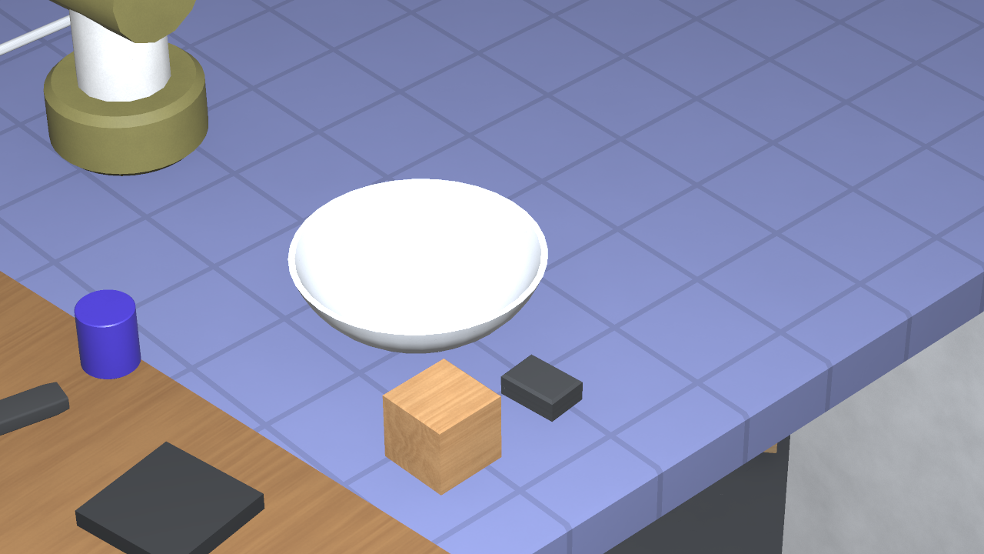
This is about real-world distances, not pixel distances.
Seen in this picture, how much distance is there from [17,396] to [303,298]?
0.14m

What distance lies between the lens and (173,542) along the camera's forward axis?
1.18 metres

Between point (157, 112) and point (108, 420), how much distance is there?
193mm

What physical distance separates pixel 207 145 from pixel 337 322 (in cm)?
19.8

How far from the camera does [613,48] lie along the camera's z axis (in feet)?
4.88

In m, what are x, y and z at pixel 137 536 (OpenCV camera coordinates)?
(-0.146, 0.107, 1.180)

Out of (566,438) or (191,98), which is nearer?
(566,438)

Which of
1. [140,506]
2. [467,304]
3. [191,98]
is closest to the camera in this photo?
[140,506]

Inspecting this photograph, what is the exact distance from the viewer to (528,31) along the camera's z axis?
150.1 centimetres

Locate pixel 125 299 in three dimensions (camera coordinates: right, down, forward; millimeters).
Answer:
(-163, 10, 1271)

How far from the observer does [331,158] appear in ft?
4.63

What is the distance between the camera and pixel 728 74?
4.812 ft

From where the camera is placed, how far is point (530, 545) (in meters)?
1.19

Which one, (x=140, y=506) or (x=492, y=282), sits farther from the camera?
(x=492, y=282)

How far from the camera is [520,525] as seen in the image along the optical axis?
1.20m

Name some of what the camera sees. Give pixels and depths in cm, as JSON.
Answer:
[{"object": "cylinder", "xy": [108, 334], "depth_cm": 125.9}, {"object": "block", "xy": [541, 388], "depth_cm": 124.9}]

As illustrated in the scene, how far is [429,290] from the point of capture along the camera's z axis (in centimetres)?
131.8

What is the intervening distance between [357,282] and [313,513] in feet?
0.50
